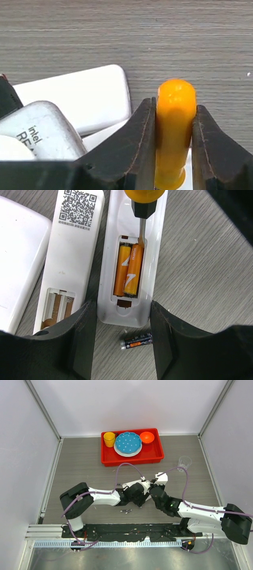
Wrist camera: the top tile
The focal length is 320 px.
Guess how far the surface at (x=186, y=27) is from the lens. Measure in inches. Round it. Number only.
11
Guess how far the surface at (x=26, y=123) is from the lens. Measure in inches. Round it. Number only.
4
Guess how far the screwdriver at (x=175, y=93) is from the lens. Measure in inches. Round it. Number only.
5
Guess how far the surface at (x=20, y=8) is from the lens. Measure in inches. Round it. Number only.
13
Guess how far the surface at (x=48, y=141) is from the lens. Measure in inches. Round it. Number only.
4
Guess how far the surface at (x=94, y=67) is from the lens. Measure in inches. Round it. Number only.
12
